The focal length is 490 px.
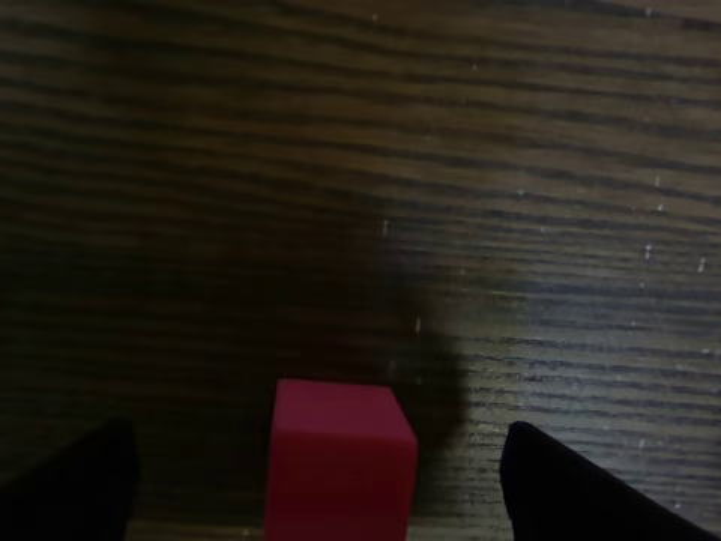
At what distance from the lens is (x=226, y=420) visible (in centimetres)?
10.9

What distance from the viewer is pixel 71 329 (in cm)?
10.4

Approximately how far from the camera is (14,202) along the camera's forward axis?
0.100m

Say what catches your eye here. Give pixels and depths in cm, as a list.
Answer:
- red cube [340,480]: 8.5 cm

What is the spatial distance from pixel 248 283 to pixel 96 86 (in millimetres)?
54

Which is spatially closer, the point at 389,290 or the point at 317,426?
the point at 317,426

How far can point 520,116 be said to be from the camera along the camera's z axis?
0.112 meters

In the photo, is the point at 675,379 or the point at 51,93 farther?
the point at 675,379

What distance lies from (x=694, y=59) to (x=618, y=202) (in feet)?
0.116

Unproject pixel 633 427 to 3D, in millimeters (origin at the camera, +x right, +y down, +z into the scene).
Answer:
(64, 37, 121)

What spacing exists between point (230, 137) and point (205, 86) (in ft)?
0.040

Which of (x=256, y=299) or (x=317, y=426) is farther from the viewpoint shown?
(x=256, y=299)

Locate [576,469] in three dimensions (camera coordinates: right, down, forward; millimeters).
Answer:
(34, 32, 81)

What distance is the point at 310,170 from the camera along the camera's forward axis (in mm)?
107

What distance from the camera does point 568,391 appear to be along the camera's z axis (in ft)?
0.388

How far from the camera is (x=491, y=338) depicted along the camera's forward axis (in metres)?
0.115

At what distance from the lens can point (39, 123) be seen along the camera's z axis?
10.0 cm

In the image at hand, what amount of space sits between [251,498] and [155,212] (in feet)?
0.228
